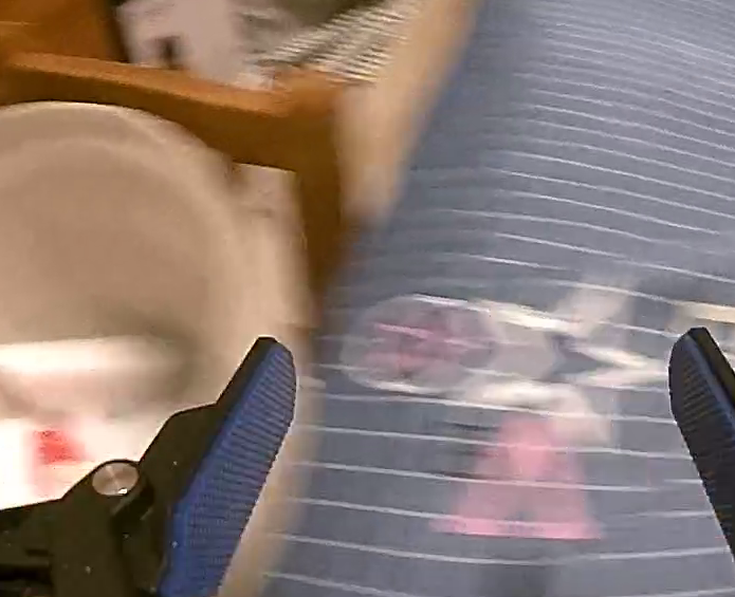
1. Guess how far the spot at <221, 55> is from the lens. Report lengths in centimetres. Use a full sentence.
Along the camera's viewing axis, the spot at <221, 55> is 95 cm out.
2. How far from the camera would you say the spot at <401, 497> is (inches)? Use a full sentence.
Seen from the camera, the spot at <401, 497> lies at a depth of 7 in.
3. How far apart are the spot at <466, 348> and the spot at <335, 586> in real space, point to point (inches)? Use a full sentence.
The spot at <466, 348> and the spot at <335, 586> are 4 in apart.
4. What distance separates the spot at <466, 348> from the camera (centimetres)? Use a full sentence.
The distance between the lens and the spot at <466, 348> is 22 cm.
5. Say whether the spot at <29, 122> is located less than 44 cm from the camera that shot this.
yes
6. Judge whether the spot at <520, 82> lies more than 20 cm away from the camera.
yes
